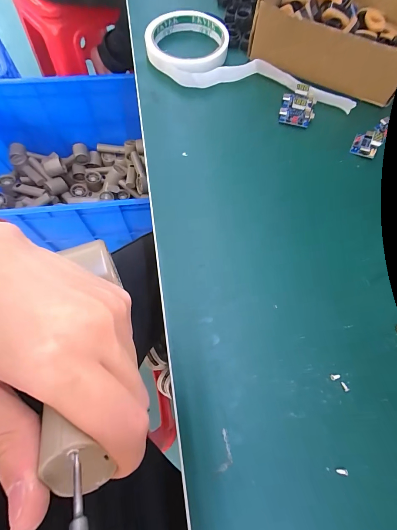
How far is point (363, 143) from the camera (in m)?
0.258
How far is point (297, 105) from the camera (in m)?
0.267
